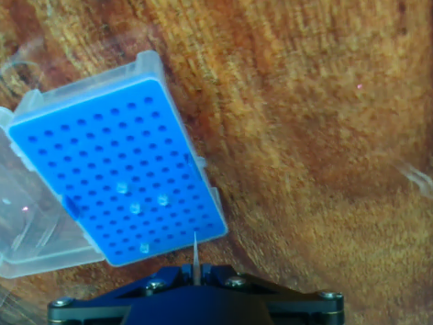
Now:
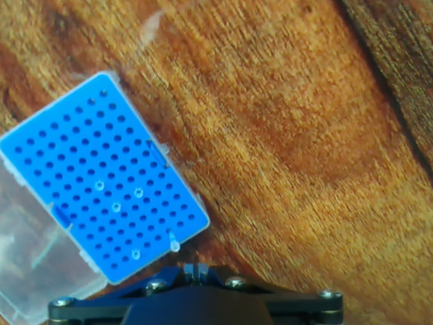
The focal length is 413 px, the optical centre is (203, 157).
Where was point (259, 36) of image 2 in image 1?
[337, 48]
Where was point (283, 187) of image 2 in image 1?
[302, 195]
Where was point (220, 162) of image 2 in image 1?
[248, 163]
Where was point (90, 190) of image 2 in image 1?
[109, 188]
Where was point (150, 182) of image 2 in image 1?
[177, 191]
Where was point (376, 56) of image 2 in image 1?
out of view
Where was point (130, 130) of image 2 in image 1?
[169, 141]
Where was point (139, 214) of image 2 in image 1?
[157, 216]
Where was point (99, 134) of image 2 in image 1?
[132, 139]
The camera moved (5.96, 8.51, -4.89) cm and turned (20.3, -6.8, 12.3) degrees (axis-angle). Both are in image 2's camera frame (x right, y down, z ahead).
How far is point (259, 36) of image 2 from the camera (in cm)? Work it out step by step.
Same point in image 1: (337, 48)
Lens distortion: small
Corrected for the turn = (337, 48) rotated by (-20.3, 6.8, -12.3) degrees = (376, 163)
Parallax in y = 163 - 36 = 127 px
Pixels from centre = 163 - 157 = 6 px
Depth = (focal length * move down - pixels from centre * move ahead) / parallax = (413 * 8.51 - 6 * (-4.89)) / 127 = (3514.63 - (-29.34)) / 127 = 3543.97 / 127 = 27.9 cm
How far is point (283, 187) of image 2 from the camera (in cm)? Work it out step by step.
Same point in image 1: (302, 195)
Lens distortion: small
Corrected for the turn = (302, 195) rotated by (-20.3, 6.8, -12.3) degrees = (392, 326)
Parallax in y = 326 - 187 = 139 px
Pixels from centre = 326 - 157 = 169 px
Depth = (focal length * move down - pixels from centre * move ahead) / parallax = (413 * 8.51 - 169 * (-4.89)) / 139 = (3514.63 - (-826.41)) / 139 = 4341.04 / 139 = 31.2 cm
